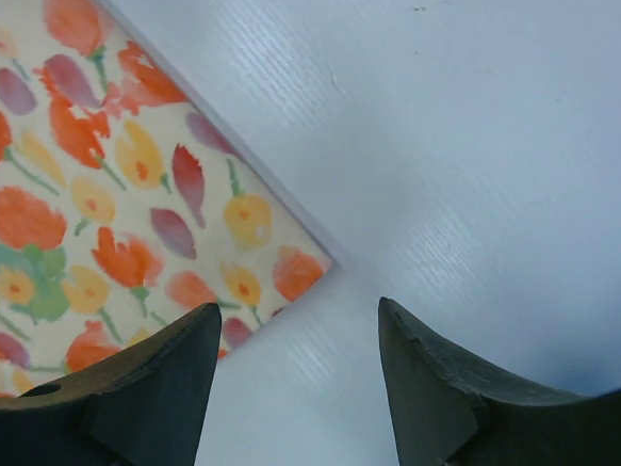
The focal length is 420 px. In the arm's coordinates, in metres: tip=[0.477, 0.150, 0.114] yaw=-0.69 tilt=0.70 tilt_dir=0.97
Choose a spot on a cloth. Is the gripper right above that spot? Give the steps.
Cloth: pixel (120, 215)
Going straight down, the gripper lands at: (314, 265)
Error right in the picture ≈ -0.109 m
Error up in the picture ≈ 0.027 m
Picture right, in the arm's axes = (cos(yaw), sin(yaw)) = (cos(-0.69), sin(-0.69)) = (0.771, -0.637)
Picture up, in the arm's axes = (-sin(yaw), cos(yaw)) = (0.637, 0.771)
Move = error right · picture right + error up · picture up = -0.109 · (0.771, -0.637) + 0.027 · (0.637, 0.771) = (-0.067, 0.090) m
Goal = tip + move = (0.477, 0.150) + (-0.067, 0.090) = (0.410, 0.240) m
Distance to move = √((-0.067)² + 0.090²) = 0.112 m
Lined up (within 0.02 m)? 0.112 ≥ 0.02, so no
